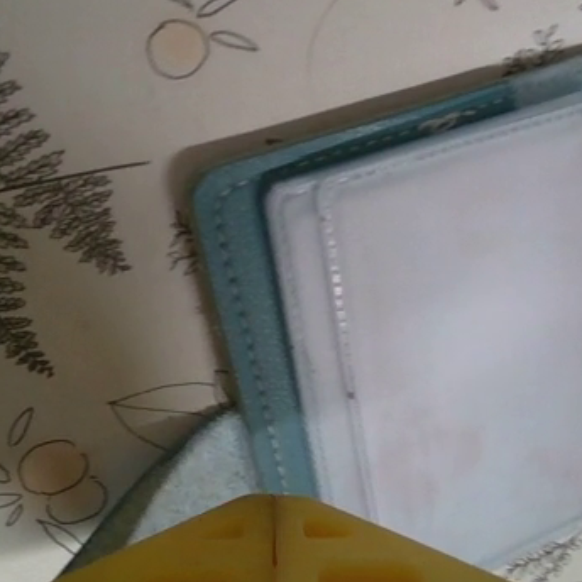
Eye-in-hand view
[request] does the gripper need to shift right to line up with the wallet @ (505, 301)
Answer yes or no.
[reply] Yes
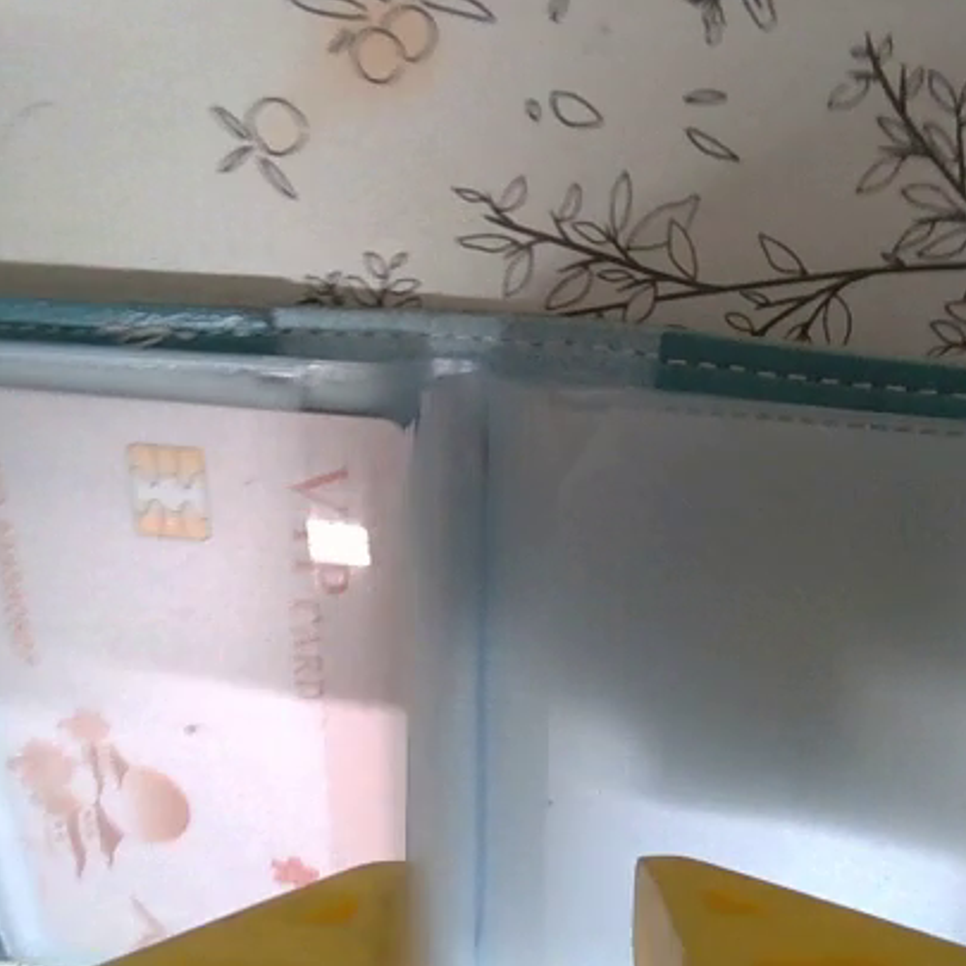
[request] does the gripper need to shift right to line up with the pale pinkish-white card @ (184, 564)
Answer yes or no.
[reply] No
